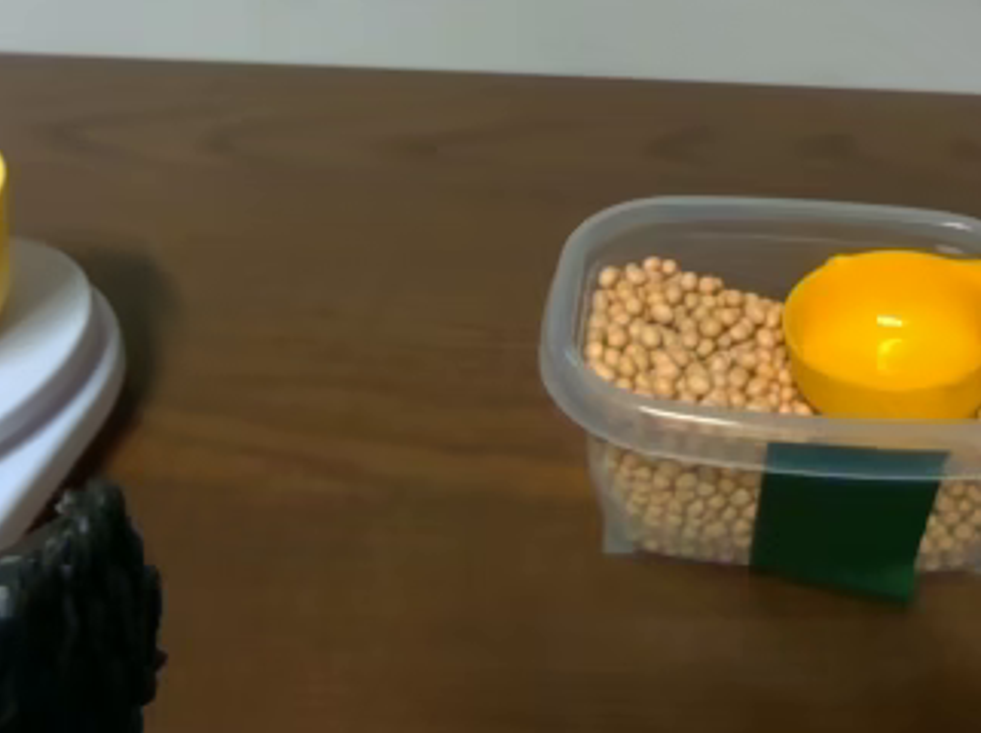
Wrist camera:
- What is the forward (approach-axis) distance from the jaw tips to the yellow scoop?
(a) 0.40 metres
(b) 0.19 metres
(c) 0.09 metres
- b
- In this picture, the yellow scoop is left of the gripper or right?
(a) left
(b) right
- b
